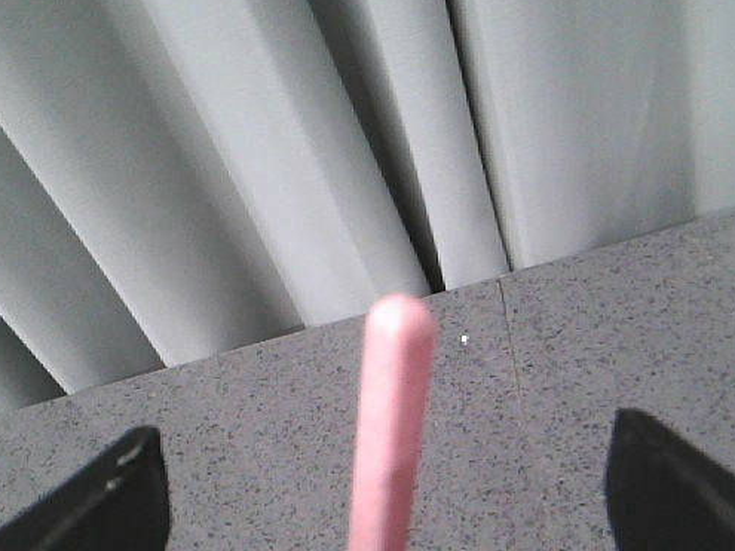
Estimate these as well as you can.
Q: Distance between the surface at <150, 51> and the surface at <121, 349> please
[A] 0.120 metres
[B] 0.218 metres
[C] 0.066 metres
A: B
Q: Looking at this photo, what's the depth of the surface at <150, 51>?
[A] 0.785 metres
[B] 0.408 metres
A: B
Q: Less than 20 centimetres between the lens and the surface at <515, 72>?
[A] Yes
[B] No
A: B
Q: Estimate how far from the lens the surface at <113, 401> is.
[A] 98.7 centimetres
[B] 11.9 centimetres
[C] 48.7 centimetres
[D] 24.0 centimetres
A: C
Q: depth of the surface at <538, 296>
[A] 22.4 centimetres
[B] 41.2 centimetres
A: B
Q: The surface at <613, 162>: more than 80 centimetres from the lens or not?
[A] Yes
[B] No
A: B
